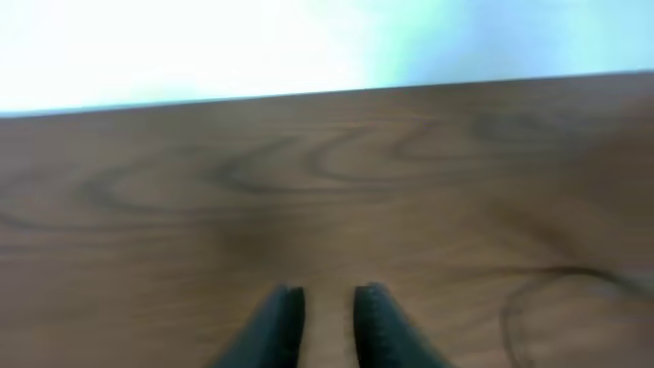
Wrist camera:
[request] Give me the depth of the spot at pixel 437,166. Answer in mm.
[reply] 406
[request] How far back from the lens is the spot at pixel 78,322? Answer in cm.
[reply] 24.1
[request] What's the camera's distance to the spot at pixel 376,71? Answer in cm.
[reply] 43.5
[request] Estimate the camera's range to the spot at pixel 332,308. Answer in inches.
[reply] 11.3
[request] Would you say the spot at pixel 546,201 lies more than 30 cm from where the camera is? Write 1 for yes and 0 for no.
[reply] 1
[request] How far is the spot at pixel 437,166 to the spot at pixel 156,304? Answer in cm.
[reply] 32.8
